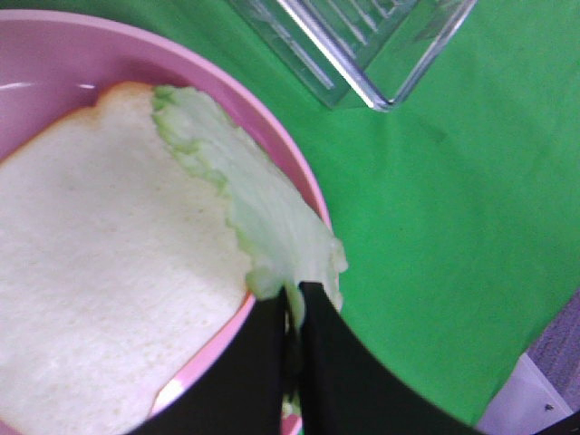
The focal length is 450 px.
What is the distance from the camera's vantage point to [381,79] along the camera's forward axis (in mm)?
222

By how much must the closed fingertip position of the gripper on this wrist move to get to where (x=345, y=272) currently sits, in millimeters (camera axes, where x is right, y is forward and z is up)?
(31, 119, -8)

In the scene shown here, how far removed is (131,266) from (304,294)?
0.08 m

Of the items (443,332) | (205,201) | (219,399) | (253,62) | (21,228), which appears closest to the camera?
(219,399)

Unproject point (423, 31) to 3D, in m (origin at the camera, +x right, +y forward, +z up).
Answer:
(0.067, 0.224, 0.083)

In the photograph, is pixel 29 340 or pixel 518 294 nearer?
pixel 29 340

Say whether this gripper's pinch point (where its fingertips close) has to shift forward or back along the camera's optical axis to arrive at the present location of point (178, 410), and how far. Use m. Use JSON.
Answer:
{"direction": "back", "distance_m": 0.056}

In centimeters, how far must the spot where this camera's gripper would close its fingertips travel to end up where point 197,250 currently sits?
6.9

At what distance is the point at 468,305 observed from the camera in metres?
0.28

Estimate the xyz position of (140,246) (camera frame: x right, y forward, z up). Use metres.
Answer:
(-0.055, 0.168, -0.018)

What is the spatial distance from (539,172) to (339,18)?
17.9 centimetres

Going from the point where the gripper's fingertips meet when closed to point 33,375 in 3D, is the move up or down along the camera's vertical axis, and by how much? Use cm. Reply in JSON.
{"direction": "down", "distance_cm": 2.9}

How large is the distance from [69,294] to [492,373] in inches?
10.28

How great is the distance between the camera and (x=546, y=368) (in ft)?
4.76

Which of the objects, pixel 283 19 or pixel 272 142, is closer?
pixel 272 142

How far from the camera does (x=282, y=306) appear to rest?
10.2 centimetres

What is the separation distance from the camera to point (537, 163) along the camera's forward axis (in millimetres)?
307

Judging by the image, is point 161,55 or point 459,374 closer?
point 161,55

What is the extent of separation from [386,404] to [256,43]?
0.18 m

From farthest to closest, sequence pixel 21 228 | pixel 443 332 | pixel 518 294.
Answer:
pixel 518 294 → pixel 443 332 → pixel 21 228

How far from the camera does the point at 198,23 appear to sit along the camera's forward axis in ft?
0.66

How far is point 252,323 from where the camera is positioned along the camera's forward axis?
9.4 cm

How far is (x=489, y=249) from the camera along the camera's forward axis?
0.29m

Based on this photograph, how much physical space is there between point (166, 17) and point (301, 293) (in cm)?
14.5

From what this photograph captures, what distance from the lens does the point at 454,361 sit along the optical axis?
27.7 cm

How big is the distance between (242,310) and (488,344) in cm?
18.5

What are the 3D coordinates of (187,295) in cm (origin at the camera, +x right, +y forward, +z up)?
(-4.0, 17.7, -3.9)
